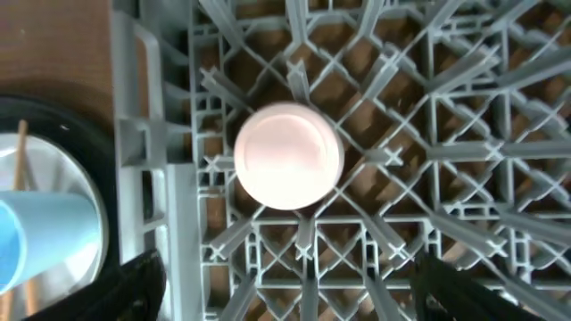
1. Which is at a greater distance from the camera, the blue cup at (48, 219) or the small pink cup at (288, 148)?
The blue cup.
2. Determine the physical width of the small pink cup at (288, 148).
58 mm.
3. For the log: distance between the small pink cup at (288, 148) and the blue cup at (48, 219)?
202 mm.
